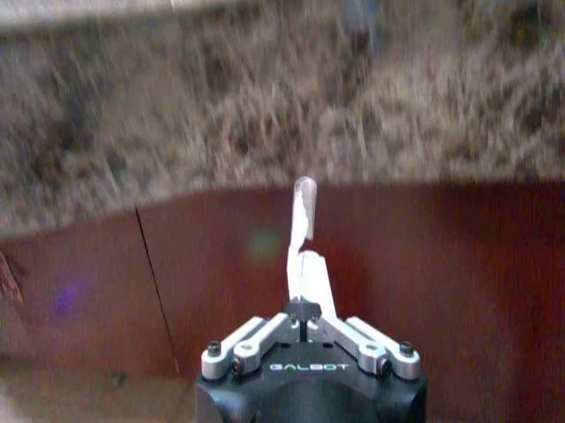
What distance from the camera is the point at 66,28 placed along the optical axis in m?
0.326
